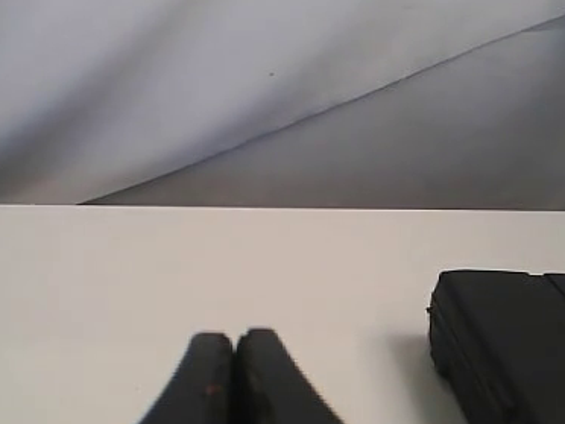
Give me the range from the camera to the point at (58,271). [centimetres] 57.6 cm.
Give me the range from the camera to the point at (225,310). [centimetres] 54.5 cm.
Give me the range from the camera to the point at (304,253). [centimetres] 64.3 cm.
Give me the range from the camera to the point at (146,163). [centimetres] 94.3 cm.
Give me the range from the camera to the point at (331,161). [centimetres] 101.0 cm.
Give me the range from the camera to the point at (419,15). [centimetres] 94.8 cm.
